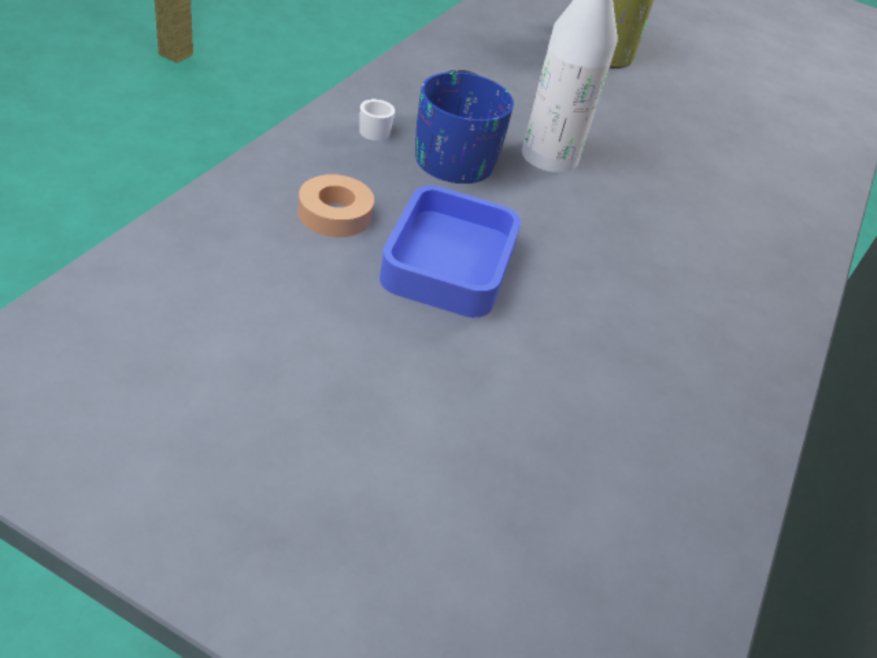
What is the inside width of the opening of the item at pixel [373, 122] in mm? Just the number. 27
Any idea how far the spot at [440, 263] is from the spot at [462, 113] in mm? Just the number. 211
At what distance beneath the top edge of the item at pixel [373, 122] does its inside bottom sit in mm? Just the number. 23
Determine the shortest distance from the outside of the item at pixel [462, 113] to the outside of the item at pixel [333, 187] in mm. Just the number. 80
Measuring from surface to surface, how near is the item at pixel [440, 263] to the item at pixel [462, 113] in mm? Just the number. 50
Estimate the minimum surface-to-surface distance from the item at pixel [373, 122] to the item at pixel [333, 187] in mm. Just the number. 96
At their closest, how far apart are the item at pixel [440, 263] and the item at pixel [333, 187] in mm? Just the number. 29
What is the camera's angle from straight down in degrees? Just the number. 46
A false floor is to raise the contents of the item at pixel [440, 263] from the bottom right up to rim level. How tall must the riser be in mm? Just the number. 23
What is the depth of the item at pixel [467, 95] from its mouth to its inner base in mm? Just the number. 67
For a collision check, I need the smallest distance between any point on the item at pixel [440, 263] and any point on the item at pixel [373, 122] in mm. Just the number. 116
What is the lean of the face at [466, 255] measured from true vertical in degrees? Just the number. 90
